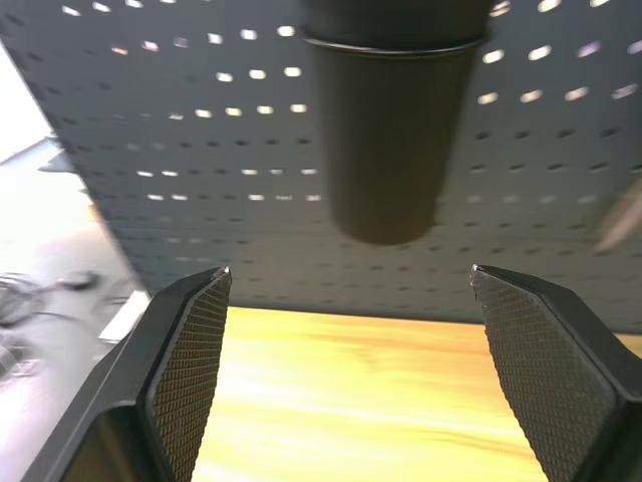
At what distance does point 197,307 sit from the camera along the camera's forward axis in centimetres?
8.0

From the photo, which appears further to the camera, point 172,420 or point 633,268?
point 633,268

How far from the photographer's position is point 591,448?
0.205ft

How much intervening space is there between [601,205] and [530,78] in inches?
4.11

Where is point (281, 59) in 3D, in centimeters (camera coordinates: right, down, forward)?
(-2.4, -11.2, 24.1)

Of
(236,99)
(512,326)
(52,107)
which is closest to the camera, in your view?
(512,326)

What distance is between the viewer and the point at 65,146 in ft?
1.101

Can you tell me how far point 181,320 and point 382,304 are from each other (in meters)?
0.319

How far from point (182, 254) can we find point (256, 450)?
19.6 centimetres

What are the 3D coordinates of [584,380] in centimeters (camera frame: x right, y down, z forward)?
(4.3, 2.2, 6.4)

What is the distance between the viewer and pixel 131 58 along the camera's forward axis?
0.266 metres

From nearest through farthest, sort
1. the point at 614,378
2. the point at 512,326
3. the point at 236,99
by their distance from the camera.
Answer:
1. the point at 614,378
2. the point at 512,326
3. the point at 236,99

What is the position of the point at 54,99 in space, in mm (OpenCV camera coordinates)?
(-207, -111, 305)

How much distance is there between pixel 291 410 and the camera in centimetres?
32.6

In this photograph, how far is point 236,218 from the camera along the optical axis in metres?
0.343

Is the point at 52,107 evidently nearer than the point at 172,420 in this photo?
No

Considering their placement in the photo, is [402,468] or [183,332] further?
[402,468]

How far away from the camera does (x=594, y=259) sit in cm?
29.0

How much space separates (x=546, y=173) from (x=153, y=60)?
0.268m

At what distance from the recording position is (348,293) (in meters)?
0.379

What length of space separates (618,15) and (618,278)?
0.190 metres

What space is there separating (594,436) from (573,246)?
26.8 centimetres

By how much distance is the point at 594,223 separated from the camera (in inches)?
10.67
